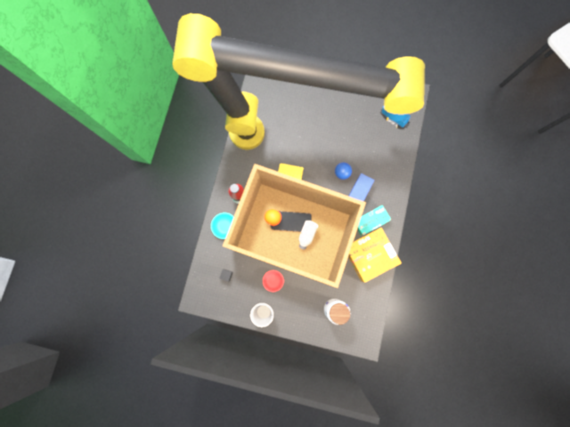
1. Estimate the distance between the camera and the cup located at [262, 315]. (in cm)
133 cm
2. Can you tell how far the jar located at [337, 311] is from the camera, in cm?
119 cm
3. closer to camera: the surface at [197, 6] or the phone located at [292, 221]?
the phone located at [292, 221]
4. How far is the phone located at [292, 221] away from the bottle located at [307, 234], in cm?
10 cm
5. How far would I have to move to get from the surface at [255, 138] to the cup located at [262, 315] in a straight line, in cm?
70 cm
6. What's the camera depth reading for the bottle located at [307, 234], in cm?
131 cm
7. At what distance from the camera does the surface at [295, 379] appear, in cm?
137 cm
